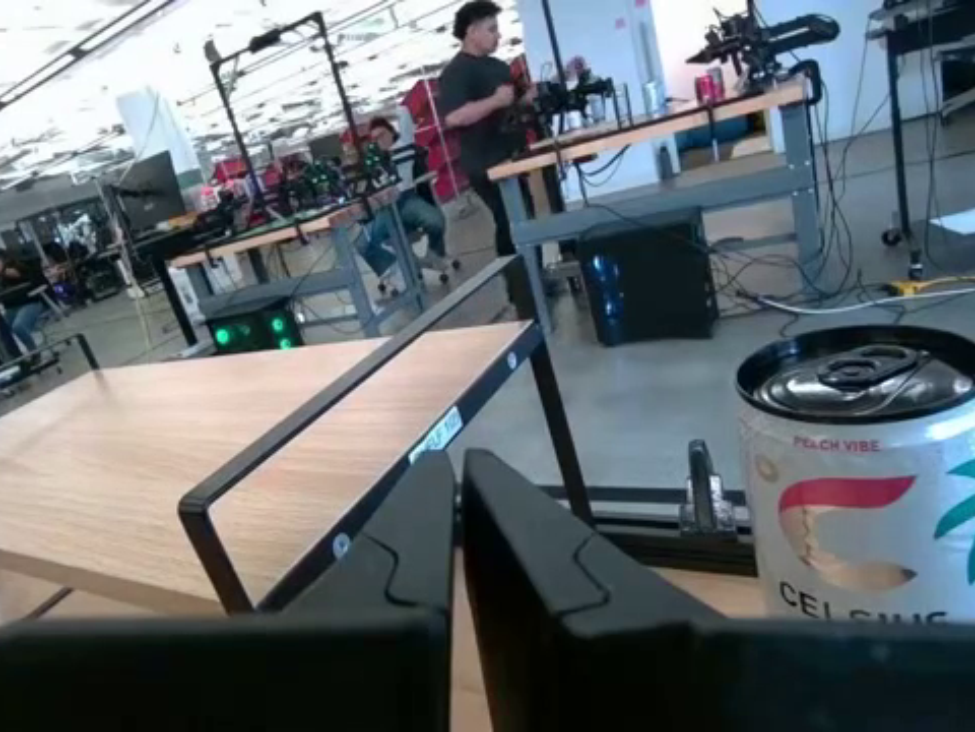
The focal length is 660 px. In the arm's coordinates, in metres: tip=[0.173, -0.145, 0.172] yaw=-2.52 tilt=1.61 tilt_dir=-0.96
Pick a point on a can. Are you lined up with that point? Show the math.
Can: pixel (872, 413)
Where the gripper would land if lowered straight down: (523, 671)
Offset right in the picture ≈ 0.091 m
Offset up in the picture ≈ 0.039 m
Picture right, in the arm's axes = (cos(yaw), sin(yaw)) = (cos(-2.52), sin(-2.52)) = (-0.813, -0.582)
Picture up, in the arm's axes = (-sin(yaw), cos(yaw)) = (0.582, -0.813)
Move = offset right × picture right + offset up × picture up = 0.091 × (-0.813, -0.582) + 0.039 × (0.582, -0.813) = (-0.051, -0.085) m
Target = tip + move = (0.173, -0.145) + (-0.051, -0.085) = (0.122, -0.230) m
Length of the move = √((-0.051)² + (-0.085)²) = 0.099 m
Lined up (within 0.02 m)? 0.099 ≥ 0.02, so no
